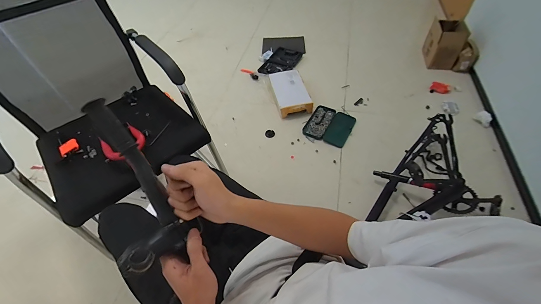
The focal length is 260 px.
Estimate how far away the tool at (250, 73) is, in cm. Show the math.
Edges: (241, 68), (257, 79)
Real size across the line of sight ≈ 14.1 cm
Size in the image = √((257 − 241)² + (79 − 68)²) = 19 px
Distance = focal length × real size / size in the image = 260 × 14.1 / 19 = 192.9 cm
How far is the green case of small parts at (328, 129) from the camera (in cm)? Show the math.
Edges: (309, 118), (350, 134)
Real size across the line of sight ≈ 25.6 cm
Size in the image = √((350 − 309)² + (134 − 118)²) = 44 px
Distance = focal length × real size / size in the image = 260 × 25.6 / 44 = 151.3 cm
